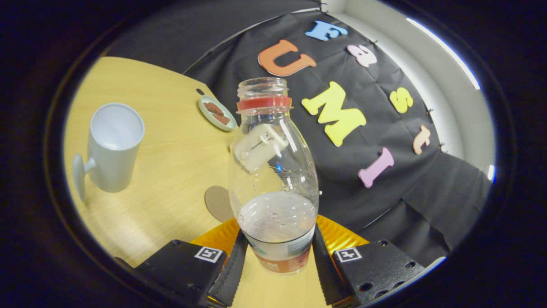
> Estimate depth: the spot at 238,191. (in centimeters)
8.7 centimeters
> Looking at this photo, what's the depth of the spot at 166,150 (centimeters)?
27.2 centimeters
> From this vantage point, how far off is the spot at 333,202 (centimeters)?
80.9 centimeters
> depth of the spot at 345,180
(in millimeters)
783 millimeters
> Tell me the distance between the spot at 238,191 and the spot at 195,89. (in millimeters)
753 millimeters
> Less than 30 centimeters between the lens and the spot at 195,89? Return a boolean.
False
